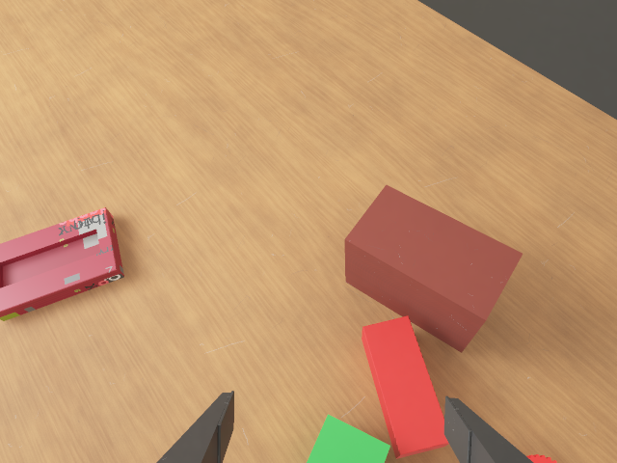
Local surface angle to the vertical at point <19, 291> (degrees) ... 90
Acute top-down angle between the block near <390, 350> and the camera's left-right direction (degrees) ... 78
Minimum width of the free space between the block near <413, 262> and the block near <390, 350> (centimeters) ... 0.8
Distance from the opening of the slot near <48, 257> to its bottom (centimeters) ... 0.6
